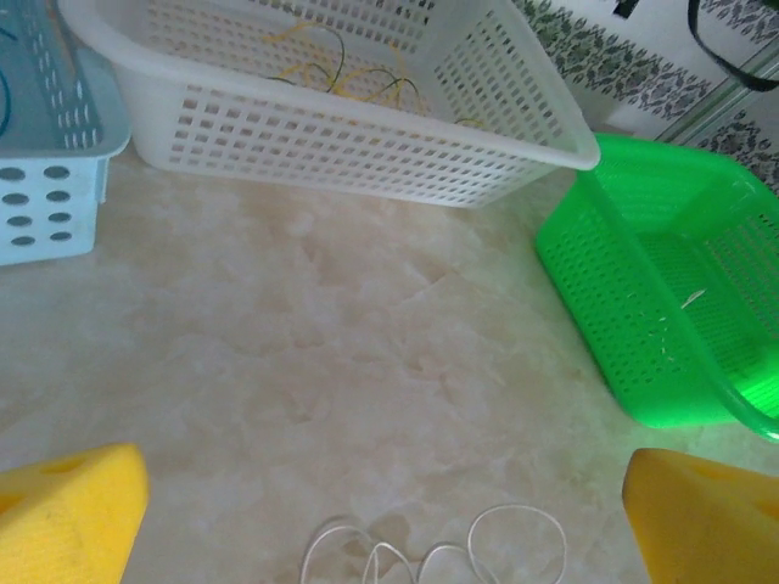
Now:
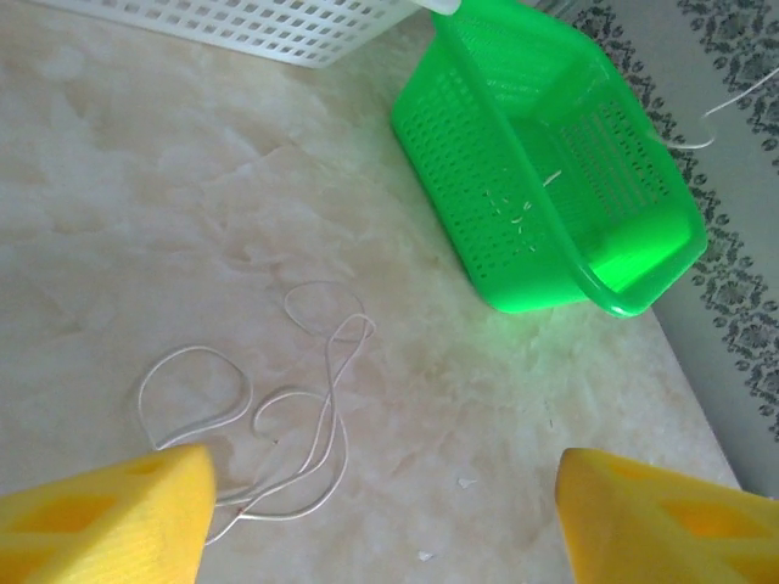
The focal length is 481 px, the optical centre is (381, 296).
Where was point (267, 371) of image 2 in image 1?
[435, 464]
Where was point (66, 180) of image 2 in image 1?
[302, 308]
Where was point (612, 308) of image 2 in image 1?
[767, 433]
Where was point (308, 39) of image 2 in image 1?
[470, 191]
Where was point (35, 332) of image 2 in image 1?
[282, 420]
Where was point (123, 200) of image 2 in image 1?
[336, 322]
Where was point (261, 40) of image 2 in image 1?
[433, 194]
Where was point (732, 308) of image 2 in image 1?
out of view
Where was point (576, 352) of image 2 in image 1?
hidden
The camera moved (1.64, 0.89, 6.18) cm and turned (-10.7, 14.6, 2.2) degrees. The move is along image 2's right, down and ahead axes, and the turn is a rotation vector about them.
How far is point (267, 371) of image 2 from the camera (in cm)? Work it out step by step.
Match in image 1: (435, 464)
Lens distortion: small
With the camera's turn undone = (435, 464) rotated by (10.7, -14.6, -2.2) degrees = (316, 368)
Parallax in x = 316 - 267 = 49 px
Pixels from centre = 316 - 381 = -65 px
Depth = (focal length * move right - pixels from centre * move ahead) / parallax = (481 * 1.64 - (-65) * 6.18) / 49 = (788.84 - (-401.7)) / 49 = 1190.54 / 49 = 24.3 cm
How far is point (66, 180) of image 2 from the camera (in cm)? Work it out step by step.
Match in image 1: (302, 308)
Lens distortion: small
With the camera's turn undone = (302, 308) rotated by (10.7, -14.6, -2.2) degrees = (164, 220)
Parallax in x = 164 - 66 = 98 px
Pixels from centre = 164 - 381 = -217 px
Depth = (focal length * move right - pixels from centre * move ahead) / parallax = (481 * 1.64 - (-217) * 6.18) / 98 = (788.84 - (-1341.06)) / 98 = 2129.9 / 98 = 21.7 cm
